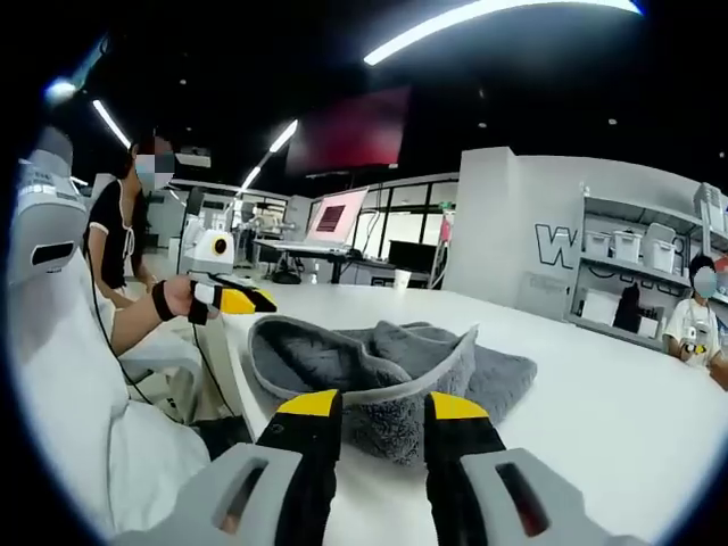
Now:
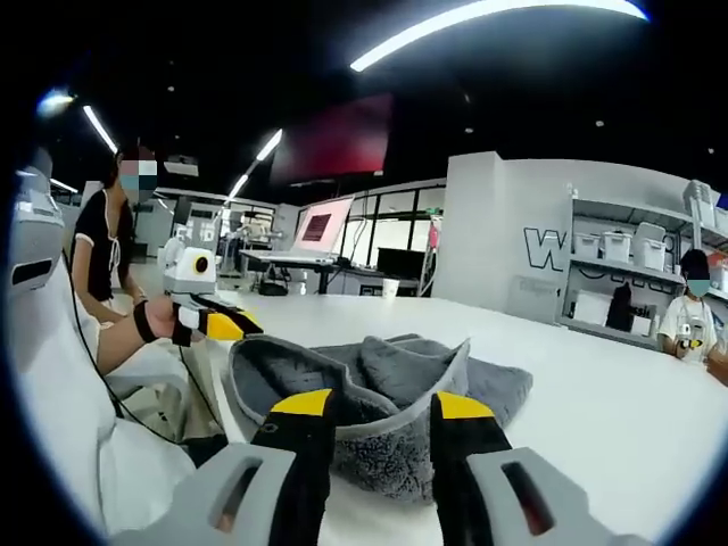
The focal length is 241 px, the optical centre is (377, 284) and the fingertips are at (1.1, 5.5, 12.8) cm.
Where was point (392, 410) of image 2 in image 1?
[405, 378]
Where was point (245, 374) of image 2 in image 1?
[263, 354]
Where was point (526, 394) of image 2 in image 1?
[530, 381]
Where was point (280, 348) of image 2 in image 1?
[296, 328]
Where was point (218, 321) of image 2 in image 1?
[233, 297]
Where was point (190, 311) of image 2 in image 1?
[206, 286]
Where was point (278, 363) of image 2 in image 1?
[294, 343]
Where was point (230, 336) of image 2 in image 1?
[244, 310]
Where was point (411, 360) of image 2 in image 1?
[421, 344]
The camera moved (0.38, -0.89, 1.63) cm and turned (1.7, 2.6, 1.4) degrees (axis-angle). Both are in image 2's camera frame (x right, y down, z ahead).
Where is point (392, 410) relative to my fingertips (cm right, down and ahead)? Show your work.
Match in image 1: (405, 378)
Lens distortion: too large to triangulate
Estimated depth ≈ 14.4 cm
Right of the camera ≈ 1.0 cm
Down from the camera ≈ 8.4 cm
Offset = (right, down, depth) - fingertips = (1.0, 8.4, 14.4) - (1.1, 5.5, 12.8) = (-0.1, 2.9, 1.6) cm
If I closed now, would that point be between the fingertips? no
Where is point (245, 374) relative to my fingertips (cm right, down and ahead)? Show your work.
Match in image 1: (263, 354)
Lens distortion: too large to triangulate
Estimated depth ≈ 21.1 cm
Right of the camera ≈ -13.8 cm
Down from the camera ≈ 9.5 cm
Offset = (right, down, depth) - fingertips = (-13.8, 9.5, 21.1) - (1.1, 5.5, 12.8) = (-14.9, 4.0, 8.3) cm
If I closed now, would that point be between the fingertips? no
